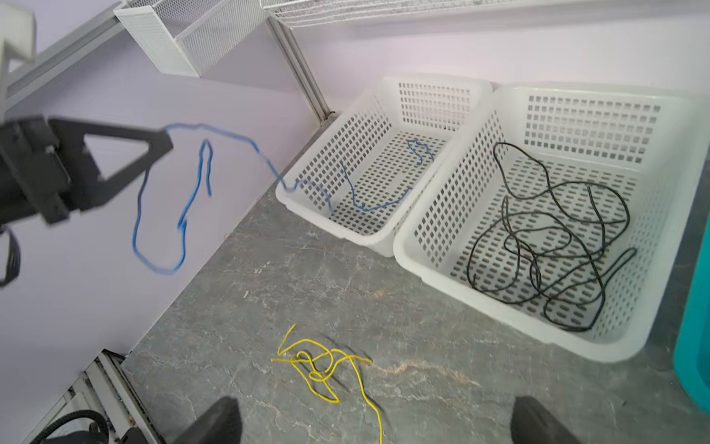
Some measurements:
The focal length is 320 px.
The depth of the surface at x=333, y=381 is 0.448 metres.
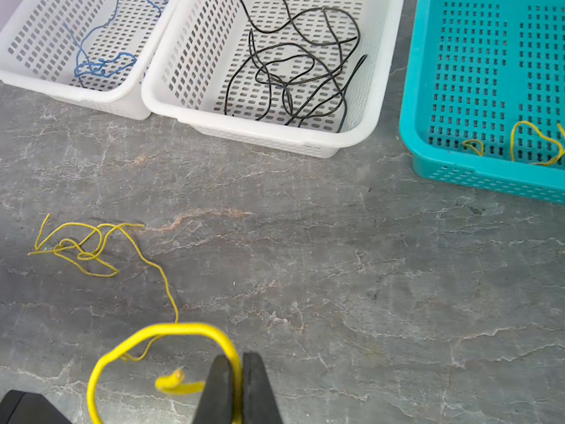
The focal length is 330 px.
The depth of the surface at x=294, y=407 is 0.349 metres.
